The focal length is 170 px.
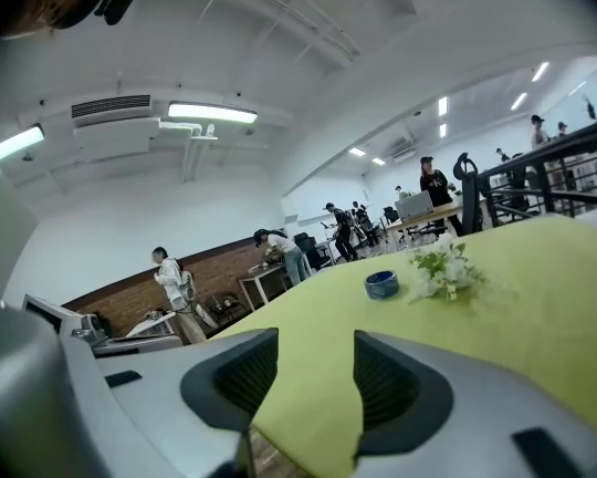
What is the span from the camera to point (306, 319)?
440 millimetres

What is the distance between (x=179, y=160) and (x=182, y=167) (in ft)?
2.072

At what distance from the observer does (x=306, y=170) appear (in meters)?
3.138

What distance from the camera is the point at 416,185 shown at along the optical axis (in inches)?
188.13

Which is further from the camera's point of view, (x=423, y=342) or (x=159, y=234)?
(x=159, y=234)

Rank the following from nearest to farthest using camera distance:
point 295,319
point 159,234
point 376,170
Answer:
point 295,319
point 159,234
point 376,170

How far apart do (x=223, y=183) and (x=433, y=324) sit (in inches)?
144.48

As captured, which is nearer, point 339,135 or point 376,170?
point 339,135

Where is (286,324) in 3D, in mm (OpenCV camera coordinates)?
(-37, 250, 454)

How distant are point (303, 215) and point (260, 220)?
1265 millimetres

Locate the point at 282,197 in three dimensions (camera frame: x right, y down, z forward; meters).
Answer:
(-0.377, -0.968, 3.876)

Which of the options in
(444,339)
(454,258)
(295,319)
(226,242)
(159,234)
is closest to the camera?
(444,339)

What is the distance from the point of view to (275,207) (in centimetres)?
381.9

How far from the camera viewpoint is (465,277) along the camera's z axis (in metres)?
0.232

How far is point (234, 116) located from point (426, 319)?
2690 mm

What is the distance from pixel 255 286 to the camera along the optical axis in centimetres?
315.3

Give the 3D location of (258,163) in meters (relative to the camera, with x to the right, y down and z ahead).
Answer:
(-0.968, -1.799, 3.810)

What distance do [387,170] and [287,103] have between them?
12.799 feet

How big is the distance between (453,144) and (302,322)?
6804 mm

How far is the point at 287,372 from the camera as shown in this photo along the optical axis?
0.817 ft

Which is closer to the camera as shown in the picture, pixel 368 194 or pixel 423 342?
pixel 423 342

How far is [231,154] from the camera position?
3.177m

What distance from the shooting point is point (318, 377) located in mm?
212
